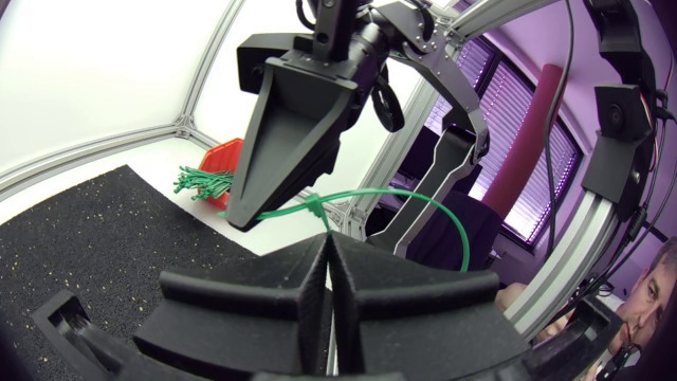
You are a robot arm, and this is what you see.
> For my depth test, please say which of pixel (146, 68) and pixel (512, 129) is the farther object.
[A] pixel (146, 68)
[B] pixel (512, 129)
B
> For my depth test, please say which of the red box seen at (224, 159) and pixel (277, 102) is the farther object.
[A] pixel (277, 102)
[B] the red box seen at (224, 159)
B
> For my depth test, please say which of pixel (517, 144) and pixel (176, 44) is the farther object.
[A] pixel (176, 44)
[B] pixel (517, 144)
B
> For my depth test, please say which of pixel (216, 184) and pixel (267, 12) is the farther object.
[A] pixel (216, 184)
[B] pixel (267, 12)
B
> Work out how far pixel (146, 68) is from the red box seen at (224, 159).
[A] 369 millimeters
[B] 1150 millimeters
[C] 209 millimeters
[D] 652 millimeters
A
